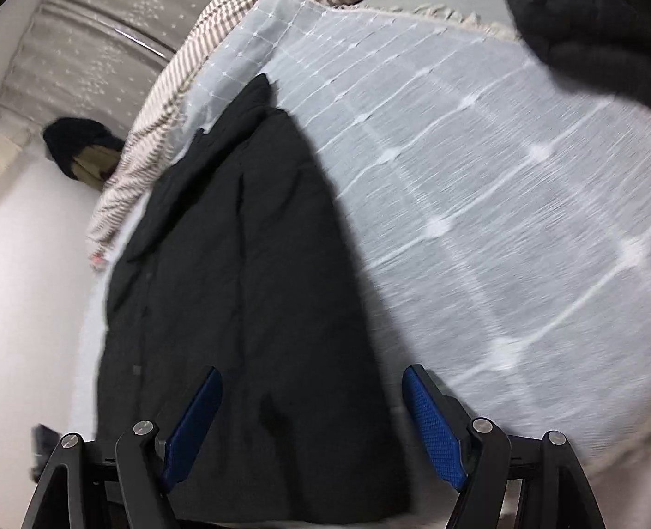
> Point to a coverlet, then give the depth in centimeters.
(497,200), 12 centimeters
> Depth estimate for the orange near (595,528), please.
This photo doesn't show any orange.
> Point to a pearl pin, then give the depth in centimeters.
I don't see the pearl pin anywhere in the frame.
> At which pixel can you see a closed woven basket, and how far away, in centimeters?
I can't spot any closed woven basket.
